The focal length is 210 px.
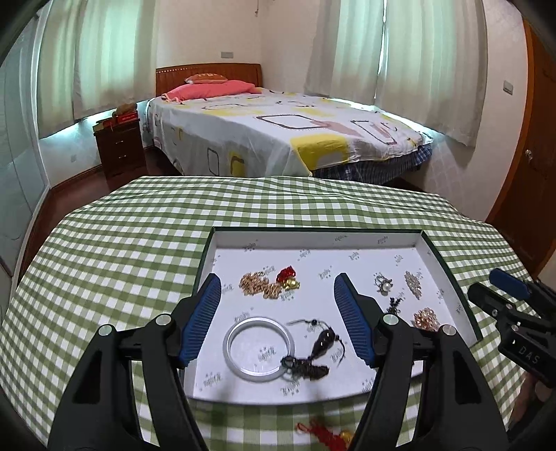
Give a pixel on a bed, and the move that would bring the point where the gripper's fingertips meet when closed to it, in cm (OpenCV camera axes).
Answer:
[278,132], offset (0.0, -28.6, 41.9)

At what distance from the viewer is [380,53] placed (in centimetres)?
119.9

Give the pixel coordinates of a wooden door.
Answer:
(532, 156)

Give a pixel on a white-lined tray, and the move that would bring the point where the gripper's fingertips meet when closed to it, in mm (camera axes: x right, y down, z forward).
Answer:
[313, 233], offset (47, -22, 159)

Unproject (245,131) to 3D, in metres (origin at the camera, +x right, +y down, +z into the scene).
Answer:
(-0.097, -0.276, 0.589)

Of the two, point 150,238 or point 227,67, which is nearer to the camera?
point 150,238

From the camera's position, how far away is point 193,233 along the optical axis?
1.034ft

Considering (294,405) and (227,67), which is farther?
(227,67)

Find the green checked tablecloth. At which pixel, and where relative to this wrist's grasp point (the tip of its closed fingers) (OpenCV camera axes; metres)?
[122,243], offset (-0.254, -0.004, 0.150)

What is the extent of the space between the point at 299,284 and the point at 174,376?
213 millimetres

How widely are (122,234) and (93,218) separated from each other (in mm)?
124

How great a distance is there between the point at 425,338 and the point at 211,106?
1261 mm

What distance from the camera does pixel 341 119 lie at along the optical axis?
35.68 inches

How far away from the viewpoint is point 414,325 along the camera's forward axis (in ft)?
0.67

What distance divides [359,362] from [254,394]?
10.9 centimetres

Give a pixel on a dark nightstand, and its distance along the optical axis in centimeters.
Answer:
[120,146], 144.3 centimeters

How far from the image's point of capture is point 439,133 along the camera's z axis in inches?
46.73

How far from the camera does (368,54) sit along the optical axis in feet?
4.04

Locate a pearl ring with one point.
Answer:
(384, 285)

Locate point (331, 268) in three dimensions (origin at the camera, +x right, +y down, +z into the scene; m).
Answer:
(0.071, 0.059, 0.276)

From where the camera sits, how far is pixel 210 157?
0.80m

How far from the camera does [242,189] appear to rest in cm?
42.7

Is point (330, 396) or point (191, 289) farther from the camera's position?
point (191, 289)
